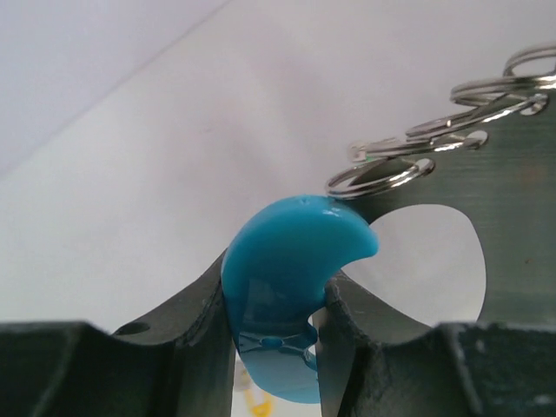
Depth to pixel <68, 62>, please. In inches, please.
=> Roughly 19.5 inches.
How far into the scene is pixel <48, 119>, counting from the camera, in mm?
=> Depth: 543 millimeters.
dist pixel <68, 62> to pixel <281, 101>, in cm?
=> Estimated: 29.2 centimeters.
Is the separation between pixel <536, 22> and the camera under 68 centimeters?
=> Yep
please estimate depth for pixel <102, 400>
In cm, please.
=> Maybe 3.8 centimeters.
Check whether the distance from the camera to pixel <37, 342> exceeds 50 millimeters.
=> Nope
